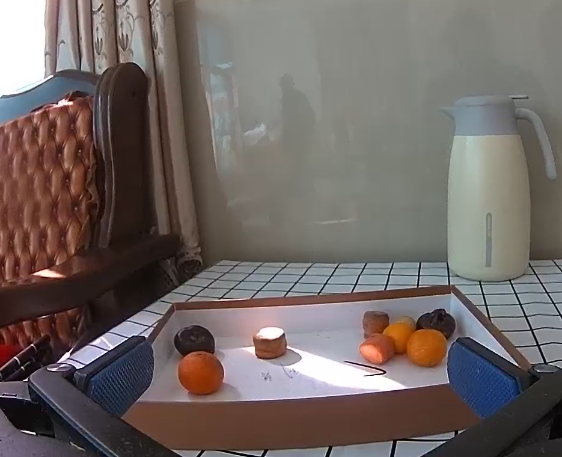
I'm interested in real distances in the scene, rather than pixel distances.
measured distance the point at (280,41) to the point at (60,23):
50.3 cm
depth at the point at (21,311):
47.3 cm
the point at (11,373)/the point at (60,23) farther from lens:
the point at (60,23)
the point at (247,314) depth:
50.3 cm
